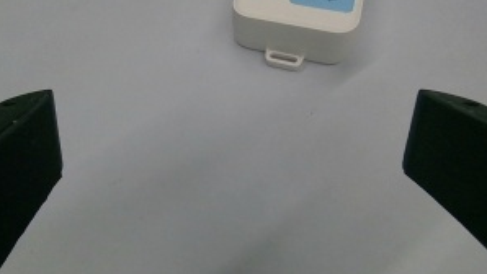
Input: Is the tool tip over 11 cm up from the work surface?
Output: no
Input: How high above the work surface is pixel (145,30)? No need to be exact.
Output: It's 0 cm up.
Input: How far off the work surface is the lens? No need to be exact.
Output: The camera is at 17 cm.
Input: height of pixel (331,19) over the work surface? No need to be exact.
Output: It's 3 cm up.
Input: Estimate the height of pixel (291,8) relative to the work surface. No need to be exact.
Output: Its height is 3 cm.
